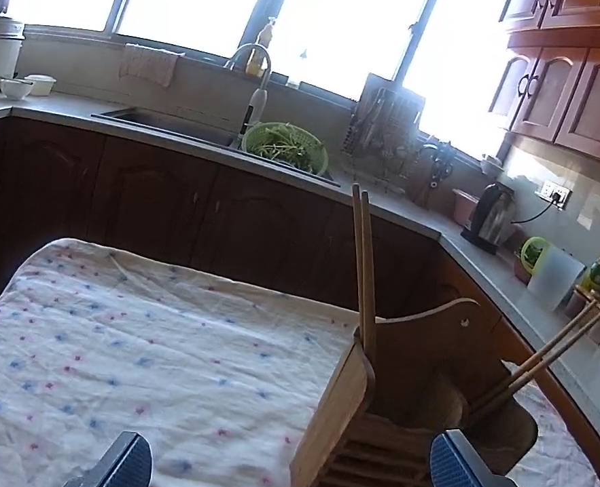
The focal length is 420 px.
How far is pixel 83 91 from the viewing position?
1.532m

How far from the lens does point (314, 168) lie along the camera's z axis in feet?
4.659

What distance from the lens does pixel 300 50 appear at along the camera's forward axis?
1.656m

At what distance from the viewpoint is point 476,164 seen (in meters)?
1.901

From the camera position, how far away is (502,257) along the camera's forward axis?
4.495 feet

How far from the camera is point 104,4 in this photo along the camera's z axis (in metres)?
1.576

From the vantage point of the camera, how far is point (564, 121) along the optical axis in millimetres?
1193

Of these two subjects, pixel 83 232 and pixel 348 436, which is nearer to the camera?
pixel 348 436

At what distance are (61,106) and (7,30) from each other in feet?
1.480

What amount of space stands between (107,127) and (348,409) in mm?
1130

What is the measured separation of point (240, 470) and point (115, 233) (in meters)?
1.085

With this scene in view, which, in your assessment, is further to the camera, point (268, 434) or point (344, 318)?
point (344, 318)

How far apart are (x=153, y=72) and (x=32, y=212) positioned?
29.35 inches

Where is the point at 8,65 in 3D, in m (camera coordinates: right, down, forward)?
(-1.063, -0.737, 1.201)

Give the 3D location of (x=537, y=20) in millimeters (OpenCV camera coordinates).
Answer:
(898, -911, 1268)

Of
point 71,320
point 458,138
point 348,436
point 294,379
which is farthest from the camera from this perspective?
point 458,138

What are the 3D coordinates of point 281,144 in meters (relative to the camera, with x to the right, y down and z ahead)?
(-0.062, -0.352, 1.450)

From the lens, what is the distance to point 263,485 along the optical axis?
280mm

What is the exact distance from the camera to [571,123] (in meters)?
1.153

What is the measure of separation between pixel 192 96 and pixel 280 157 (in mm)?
506

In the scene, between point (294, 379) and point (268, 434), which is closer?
point (268, 434)

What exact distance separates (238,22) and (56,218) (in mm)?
1155

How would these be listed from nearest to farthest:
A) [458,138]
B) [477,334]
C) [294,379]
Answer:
[477,334] → [294,379] → [458,138]
